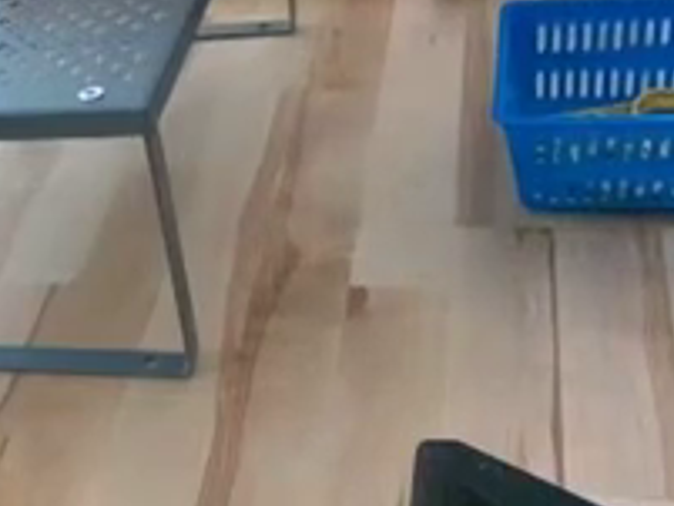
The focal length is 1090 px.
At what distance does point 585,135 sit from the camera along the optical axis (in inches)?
19.65

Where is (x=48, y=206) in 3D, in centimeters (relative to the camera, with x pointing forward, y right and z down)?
(57.2, -15.6, -2.6)

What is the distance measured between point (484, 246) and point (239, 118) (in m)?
0.177

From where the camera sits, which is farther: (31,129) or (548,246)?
(548,246)

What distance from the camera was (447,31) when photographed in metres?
0.680

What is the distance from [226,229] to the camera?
54.6cm

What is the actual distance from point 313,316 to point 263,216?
0.082 m

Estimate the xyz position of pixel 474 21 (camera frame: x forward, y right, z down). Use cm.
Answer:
(68.7, 7.7, -13.8)

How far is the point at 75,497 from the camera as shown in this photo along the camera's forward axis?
0.417 meters

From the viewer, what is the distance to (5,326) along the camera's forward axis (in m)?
0.497

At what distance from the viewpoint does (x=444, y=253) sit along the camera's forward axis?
519mm

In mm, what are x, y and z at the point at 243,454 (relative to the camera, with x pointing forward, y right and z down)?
(431, -38, 80)

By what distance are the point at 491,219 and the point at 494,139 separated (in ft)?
0.224

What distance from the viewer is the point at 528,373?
0.457m

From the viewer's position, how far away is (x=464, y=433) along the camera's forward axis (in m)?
0.434

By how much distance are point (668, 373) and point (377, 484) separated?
0.401 ft

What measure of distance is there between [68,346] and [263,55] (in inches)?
10.52

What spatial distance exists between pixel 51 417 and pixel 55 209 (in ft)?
0.506

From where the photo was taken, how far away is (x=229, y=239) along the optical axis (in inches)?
21.28
